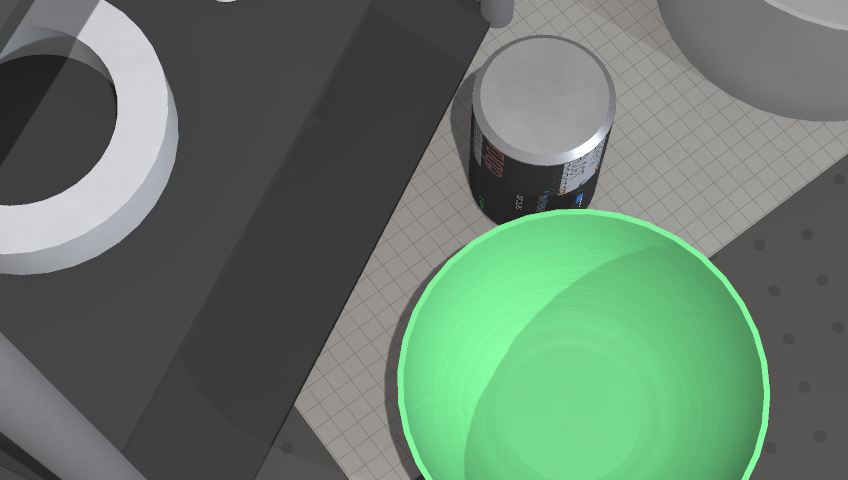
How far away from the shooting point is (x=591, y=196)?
0.830 m

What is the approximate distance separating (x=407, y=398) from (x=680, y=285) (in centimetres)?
16.0

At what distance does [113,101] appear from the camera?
1.944ft

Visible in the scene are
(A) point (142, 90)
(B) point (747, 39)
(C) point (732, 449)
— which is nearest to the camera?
(A) point (142, 90)

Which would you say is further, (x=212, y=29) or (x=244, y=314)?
(x=244, y=314)

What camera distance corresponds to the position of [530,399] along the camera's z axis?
31.62 inches

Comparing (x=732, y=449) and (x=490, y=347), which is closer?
(x=732, y=449)

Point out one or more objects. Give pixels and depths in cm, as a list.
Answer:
- can (539, 127): 74.3 cm

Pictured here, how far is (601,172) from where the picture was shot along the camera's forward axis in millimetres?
853

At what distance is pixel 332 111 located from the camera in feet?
2.827

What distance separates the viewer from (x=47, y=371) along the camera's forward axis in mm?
554

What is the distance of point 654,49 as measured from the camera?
2.888 ft

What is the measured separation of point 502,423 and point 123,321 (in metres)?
0.294

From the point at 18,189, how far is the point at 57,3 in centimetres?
7.5

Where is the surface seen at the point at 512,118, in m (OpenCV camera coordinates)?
(0.045, -0.062, 0.745)

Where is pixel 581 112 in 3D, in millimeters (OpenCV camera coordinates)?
(80, -65, 746)

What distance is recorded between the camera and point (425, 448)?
0.748m

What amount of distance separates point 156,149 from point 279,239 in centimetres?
27.9
